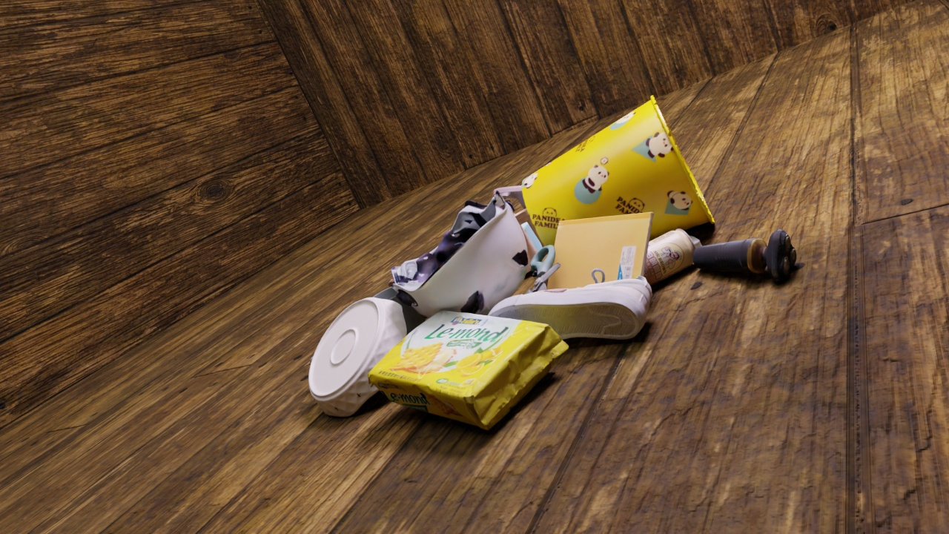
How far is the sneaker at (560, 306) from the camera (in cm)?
91.5
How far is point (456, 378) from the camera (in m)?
0.85
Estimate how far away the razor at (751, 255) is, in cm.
88.5
